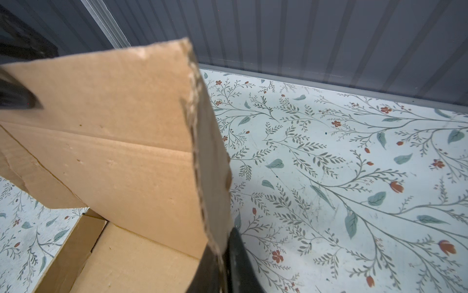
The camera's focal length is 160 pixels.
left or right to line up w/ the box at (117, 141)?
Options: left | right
left
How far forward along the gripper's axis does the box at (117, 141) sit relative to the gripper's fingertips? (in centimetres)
2.9 cm.
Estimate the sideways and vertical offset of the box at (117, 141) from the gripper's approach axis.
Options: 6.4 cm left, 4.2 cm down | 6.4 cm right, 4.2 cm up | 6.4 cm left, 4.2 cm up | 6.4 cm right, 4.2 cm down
6.4 cm left, 4.2 cm up
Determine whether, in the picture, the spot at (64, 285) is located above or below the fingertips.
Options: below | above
below
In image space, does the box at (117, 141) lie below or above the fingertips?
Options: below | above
above
